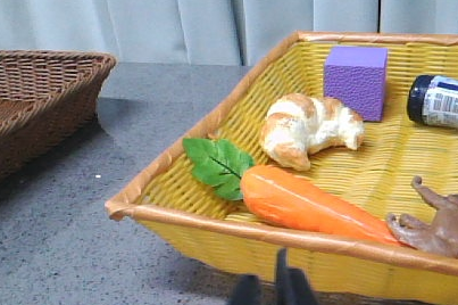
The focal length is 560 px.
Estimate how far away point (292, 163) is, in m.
0.497
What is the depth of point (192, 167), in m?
0.438
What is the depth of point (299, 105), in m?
0.517
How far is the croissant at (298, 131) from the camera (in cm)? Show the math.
Real size: about 9.4 cm
Edge pixels: (262, 127), (362, 139)
Size in pixels = sqrt((362 - 262)^2 + (139 - 127)^2) = 101 px
Depth = focal length * real size / size in pixels = 560 * 9.4 / 101 = 52.1 cm
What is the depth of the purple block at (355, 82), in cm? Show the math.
Real size: about 6.1 cm
Edge pixels: (324, 81), (386, 84)
Size in pixels = sqrt((386 - 324)^2 + (84 - 81)^2) = 62 px
Depth = focal length * real size / size in pixels = 560 * 6.1 / 62 = 55.1 cm
